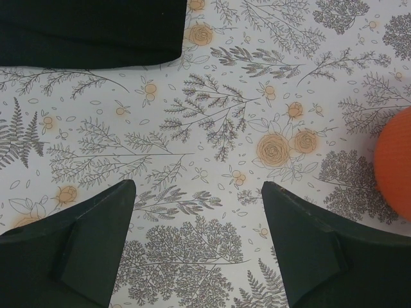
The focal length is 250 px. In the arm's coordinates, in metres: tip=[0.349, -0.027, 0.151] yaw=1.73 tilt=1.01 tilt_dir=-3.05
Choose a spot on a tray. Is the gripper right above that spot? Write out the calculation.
Tray: pixel (395, 161)
Going straight down, the gripper lands at: (186, 187)
Error right in the image ≈ 0.207 m
Error up in the image ≈ 0.027 m
Image right, in the arm's axes = (cos(yaw), sin(yaw)) = (cos(1.73), sin(1.73)) = (-0.159, 0.987)
Image up, in the arm's axes = (-sin(yaw), cos(yaw)) = (-0.987, -0.159)
Move = error right * image right + error up * image up = 0.207 * (-0.159, 0.987) + 0.027 * (-0.987, -0.159) = (-0.060, 0.200) m
New position = tip + move = (0.349, -0.027) + (-0.060, 0.200) = (0.289, 0.173) m
Distance to move = sqrt((-0.060)^2 + 0.200^2) = 0.209 m
Lined up (within 0.02 m)? 0.209 >= 0.02, so no
